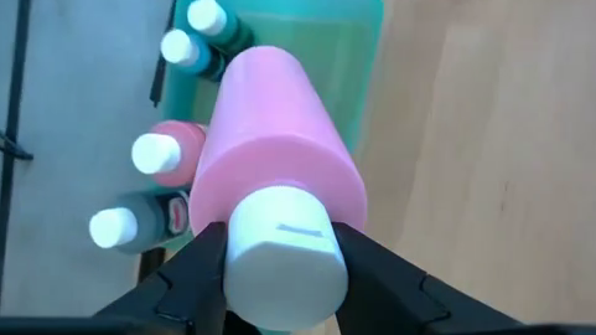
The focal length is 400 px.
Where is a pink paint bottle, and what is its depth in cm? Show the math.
Pixel: (278, 185)
Opposite edges: (192, 231), (349, 153)
Apparent span = sqrt((349 - 192)^2 + (231 - 153)^2) = 175 px
Real span ≈ 4.8 cm
Depth = focal length * real span / apparent span = 400 * 4.8 / 175 = 11.0 cm
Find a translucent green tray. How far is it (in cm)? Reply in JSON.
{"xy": [314, 19], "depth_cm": 39.2}
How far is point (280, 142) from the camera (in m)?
0.104
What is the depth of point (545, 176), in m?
0.330
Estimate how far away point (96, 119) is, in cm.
151.6
